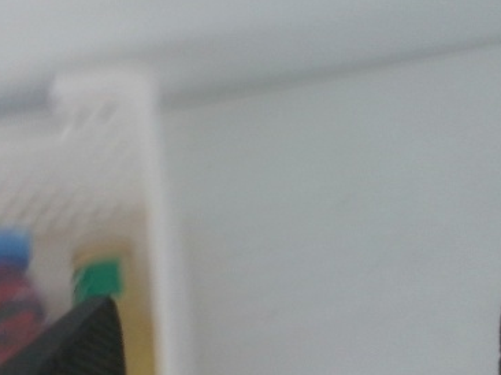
How far must the end effector move forward until its tips are level with the dustbin at (x=152, y=204) (inches)?
Answer:
7.6 inches
Sideways move to line up with the dustbin at (x=152, y=204), please. Answer in inches.
Answer:
3.0 inches to the left
